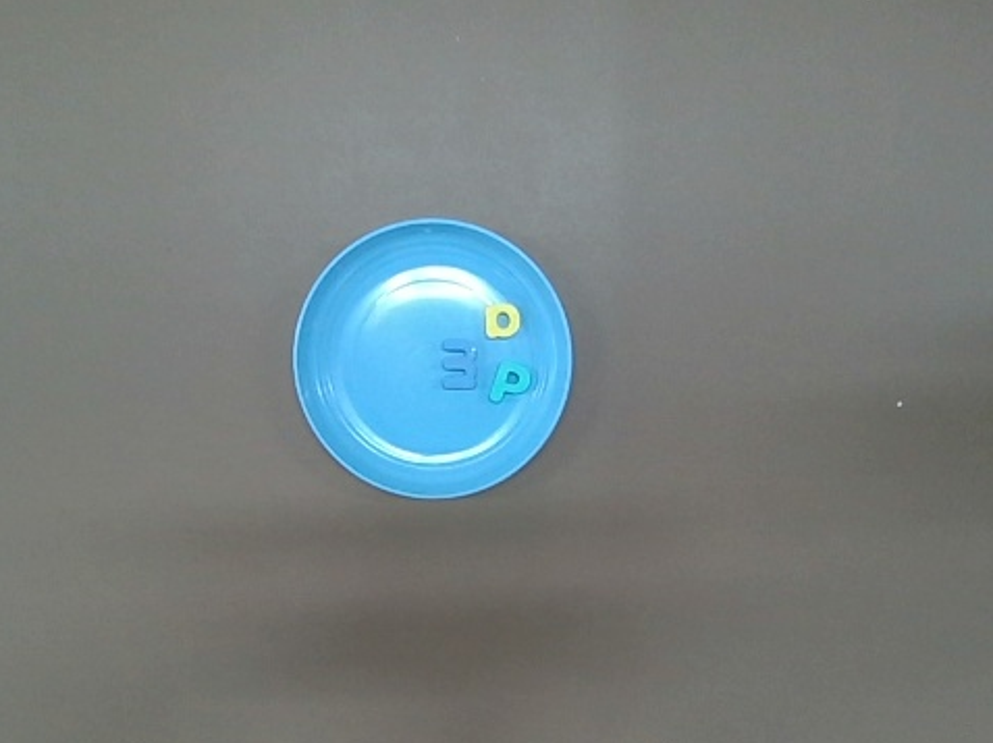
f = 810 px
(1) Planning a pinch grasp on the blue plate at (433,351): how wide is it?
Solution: 20 centimetres
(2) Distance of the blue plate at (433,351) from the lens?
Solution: 58 centimetres
